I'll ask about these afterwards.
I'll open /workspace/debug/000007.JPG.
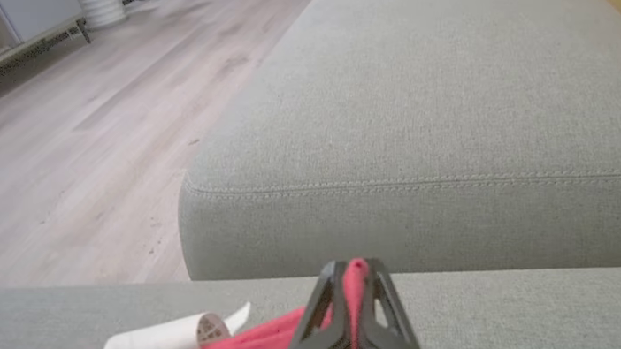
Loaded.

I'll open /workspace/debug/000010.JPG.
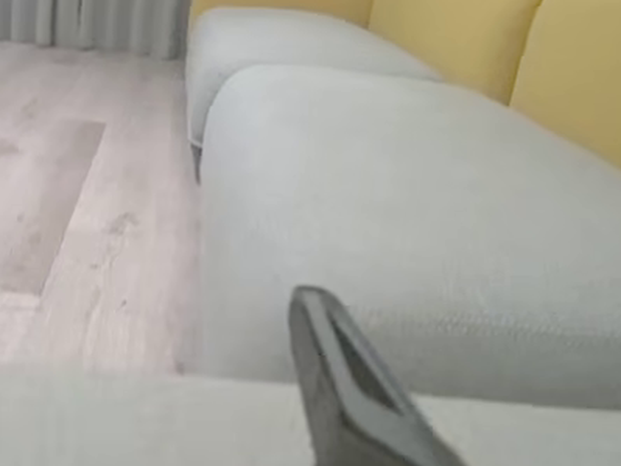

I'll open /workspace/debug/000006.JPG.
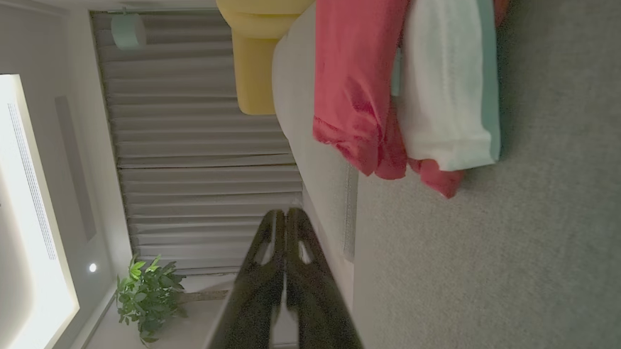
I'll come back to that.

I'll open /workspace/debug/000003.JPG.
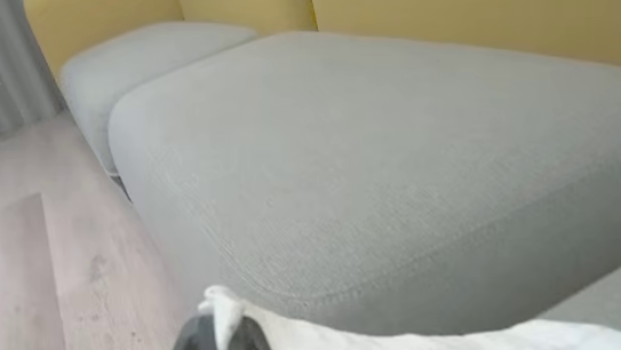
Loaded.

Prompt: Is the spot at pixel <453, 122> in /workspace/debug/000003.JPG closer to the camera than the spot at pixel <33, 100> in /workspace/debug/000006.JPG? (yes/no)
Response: yes

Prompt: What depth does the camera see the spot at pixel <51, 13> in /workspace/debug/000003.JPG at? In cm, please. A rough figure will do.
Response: 254 cm

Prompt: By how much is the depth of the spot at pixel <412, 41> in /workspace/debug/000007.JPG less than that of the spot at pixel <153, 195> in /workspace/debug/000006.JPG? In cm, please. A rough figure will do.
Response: 325 cm

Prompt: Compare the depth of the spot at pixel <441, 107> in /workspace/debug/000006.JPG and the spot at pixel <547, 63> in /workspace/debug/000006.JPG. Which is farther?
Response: the spot at pixel <441, 107> in /workspace/debug/000006.JPG

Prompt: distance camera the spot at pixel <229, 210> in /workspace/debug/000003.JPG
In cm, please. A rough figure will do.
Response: 64 cm

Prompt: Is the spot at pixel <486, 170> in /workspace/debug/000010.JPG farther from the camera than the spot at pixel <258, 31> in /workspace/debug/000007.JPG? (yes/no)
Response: no

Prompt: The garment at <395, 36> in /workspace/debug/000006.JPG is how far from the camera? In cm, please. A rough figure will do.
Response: 19 cm

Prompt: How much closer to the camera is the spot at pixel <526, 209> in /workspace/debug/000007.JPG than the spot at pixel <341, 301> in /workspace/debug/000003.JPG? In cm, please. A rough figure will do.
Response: 12 cm

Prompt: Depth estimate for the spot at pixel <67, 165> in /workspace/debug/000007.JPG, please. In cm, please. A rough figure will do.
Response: 143 cm

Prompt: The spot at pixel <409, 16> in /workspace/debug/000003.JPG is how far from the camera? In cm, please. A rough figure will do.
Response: 119 cm

